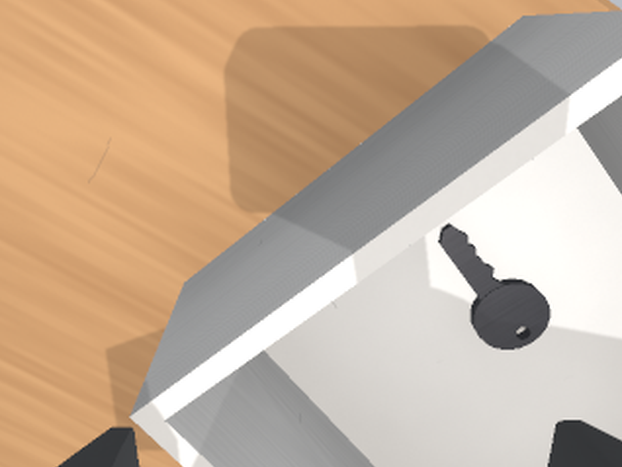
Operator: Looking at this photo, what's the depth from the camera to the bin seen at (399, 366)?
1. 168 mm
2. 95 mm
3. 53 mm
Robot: 1
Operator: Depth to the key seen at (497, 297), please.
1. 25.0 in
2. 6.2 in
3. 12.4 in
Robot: 2
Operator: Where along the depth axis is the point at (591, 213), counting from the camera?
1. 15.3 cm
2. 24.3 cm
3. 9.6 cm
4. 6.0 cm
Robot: 1
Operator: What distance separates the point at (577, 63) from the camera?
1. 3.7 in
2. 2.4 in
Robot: 1
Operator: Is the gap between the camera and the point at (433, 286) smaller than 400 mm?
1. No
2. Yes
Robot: 2
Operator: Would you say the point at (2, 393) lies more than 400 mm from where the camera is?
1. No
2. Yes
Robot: 1
